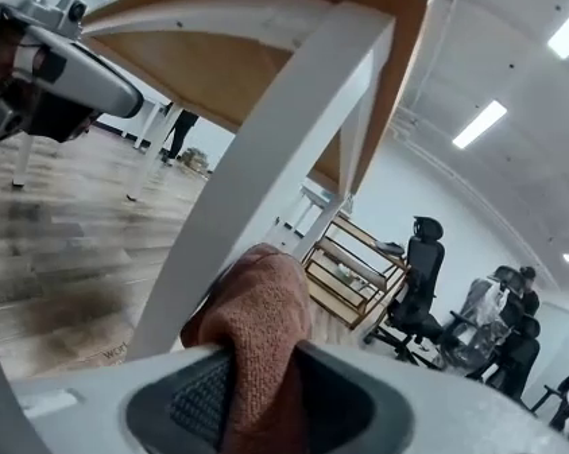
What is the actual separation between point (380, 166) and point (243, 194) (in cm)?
443.2

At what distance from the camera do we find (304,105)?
126 millimetres

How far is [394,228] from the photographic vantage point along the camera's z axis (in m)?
3.743

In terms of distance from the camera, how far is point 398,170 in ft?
12.501

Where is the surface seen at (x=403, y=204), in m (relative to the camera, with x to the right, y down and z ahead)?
(2.351, -0.468, 3.734)

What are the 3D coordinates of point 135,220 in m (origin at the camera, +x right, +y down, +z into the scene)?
(-0.838, -0.047, 0.994)

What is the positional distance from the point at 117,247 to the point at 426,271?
5.842ft

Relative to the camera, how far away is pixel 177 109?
1.071 metres

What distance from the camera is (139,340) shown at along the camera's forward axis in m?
0.173

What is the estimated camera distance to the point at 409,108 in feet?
11.225

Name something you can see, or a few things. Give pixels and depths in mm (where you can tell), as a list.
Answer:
- white table leg (270, 148): 131 mm
- rust-brown cloth (262, 315)

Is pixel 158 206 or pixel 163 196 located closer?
pixel 158 206

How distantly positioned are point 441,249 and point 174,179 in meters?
2.737

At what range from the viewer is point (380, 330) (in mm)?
1695

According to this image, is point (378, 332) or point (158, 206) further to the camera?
point (378, 332)

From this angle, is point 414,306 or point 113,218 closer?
point 113,218

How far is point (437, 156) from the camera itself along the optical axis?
3289mm

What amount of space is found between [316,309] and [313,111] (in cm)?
155.4
